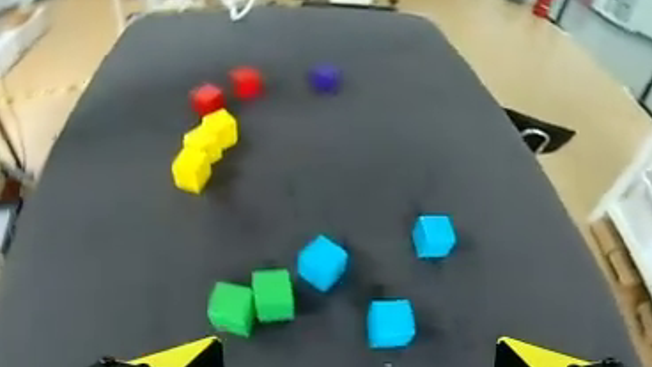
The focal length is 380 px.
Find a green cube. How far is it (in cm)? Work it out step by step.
Position in the image: (273, 288)
Opposite edges: (269, 269), (277, 322)
Size in pixels = √((277 - 269)² + (322 - 269)²) = 54 px
Physical size ≈ 4.3 cm
Distance from the camera = focal length · physical size / size in pixels = 380 · 4.3 / 54 = 30.3 cm
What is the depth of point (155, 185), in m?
0.360
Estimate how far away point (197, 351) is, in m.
0.088
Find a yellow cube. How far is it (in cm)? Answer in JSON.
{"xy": [190, 167], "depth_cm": 34.6}
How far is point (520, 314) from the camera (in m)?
0.340
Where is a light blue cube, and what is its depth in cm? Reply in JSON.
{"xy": [434, 234], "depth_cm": 34.9}
